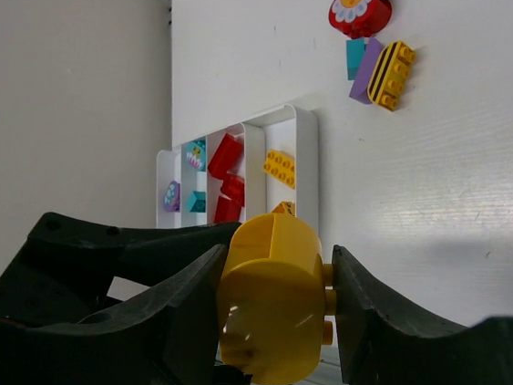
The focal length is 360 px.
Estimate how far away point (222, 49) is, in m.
0.603
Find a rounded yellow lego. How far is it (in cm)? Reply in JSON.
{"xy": [273, 299], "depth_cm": 11.8}
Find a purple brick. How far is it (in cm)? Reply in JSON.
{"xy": [359, 88], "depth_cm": 37.5}
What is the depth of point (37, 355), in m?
0.044
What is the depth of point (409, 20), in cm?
37.1
